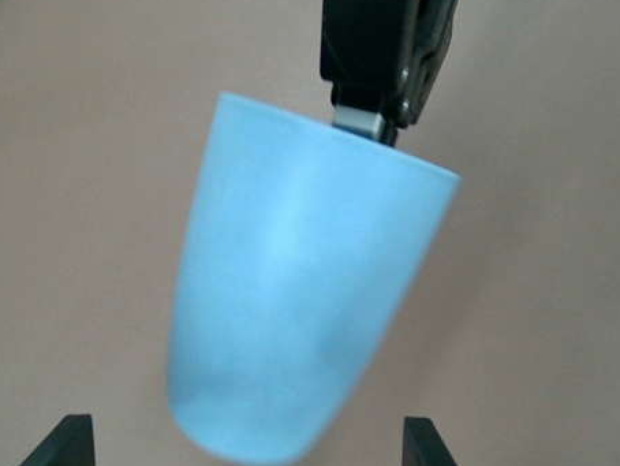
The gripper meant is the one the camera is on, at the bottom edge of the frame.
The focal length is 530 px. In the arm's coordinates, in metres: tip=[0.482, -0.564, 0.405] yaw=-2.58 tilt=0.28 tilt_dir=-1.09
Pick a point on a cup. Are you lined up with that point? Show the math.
Cup: pixel (314, 219)
Spot straight below the gripper: (254, 425)
Error right in the image ≈ 0.024 m
Error up in the image ≈ 0.077 m
Image right, in the arm's axes = (cos(yaw), sin(yaw)) = (cos(-2.58), sin(-2.58)) = (-0.846, -0.533)
Image up, in the arm's axes = (-sin(yaw), cos(yaw)) = (0.533, -0.846)
Move = error right × image right + error up × image up = 0.024 × (-0.846, -0.533) + 0.077 × (0.533, -0.846) = (0.021, -0.078) m
New position = tip + move = (0.482, -0.564) + (0.021, -0.078) = (0.503, -0.642) m
Length of the move = √(0.021² + (-0.078)²) = 0.081 m
Lined up (within 0.02 m)? 0.081 ≥ 0.02, so no
